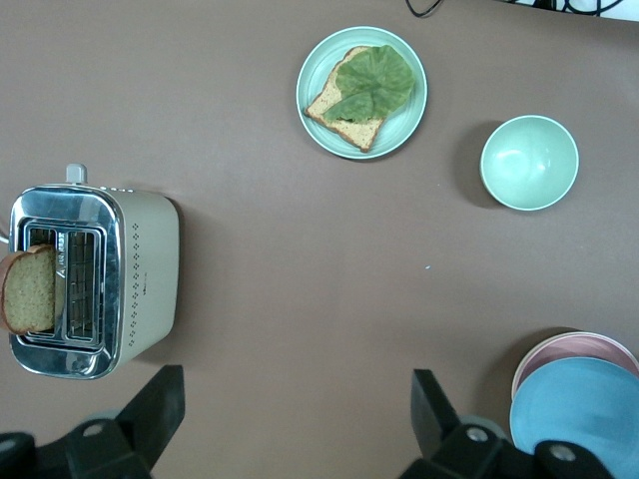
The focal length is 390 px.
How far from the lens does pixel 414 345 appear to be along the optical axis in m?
0.63

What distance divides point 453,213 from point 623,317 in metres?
0.31

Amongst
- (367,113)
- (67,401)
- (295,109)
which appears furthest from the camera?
(67,401)

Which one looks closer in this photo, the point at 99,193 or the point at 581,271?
the point at 99,193

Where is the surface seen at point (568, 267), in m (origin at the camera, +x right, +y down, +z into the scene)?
(0.385, 0.038, 0.601)

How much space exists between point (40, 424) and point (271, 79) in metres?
0.74

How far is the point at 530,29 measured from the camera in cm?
58.2

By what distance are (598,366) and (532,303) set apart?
0.13 m

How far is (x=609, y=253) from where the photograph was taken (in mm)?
594

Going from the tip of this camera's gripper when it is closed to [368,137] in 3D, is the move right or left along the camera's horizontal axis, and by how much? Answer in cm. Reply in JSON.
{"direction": "right", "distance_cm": 8.1}

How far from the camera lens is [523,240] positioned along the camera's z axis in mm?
605

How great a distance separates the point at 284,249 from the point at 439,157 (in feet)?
0.95

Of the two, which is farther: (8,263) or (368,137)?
(368,137)

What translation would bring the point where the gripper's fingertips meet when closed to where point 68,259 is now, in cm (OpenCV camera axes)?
(-31.5, -4.2, 32.7)

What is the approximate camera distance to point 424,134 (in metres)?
0.61

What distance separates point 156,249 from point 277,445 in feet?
1.28

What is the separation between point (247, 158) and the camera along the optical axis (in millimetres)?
633

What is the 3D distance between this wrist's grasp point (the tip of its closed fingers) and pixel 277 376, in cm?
52.2

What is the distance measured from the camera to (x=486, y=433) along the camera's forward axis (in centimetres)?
10.3

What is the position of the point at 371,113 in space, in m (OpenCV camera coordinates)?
(0.074, -0.196, 0.581)

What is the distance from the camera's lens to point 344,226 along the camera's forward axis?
628mm

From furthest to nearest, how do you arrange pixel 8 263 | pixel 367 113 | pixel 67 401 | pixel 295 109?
pixel 67 401 > pixel 295 109 > pixel 367 113 > pixel 8 263

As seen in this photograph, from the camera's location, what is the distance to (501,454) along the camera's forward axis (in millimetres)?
99

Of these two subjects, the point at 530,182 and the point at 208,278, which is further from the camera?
the point at 208,278

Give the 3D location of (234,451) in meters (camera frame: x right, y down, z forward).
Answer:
(-0.155, 0.363, 0.671)

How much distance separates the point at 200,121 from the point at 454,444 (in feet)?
2.09

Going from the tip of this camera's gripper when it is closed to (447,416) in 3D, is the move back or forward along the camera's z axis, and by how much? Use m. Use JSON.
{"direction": "back", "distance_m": 0.048}
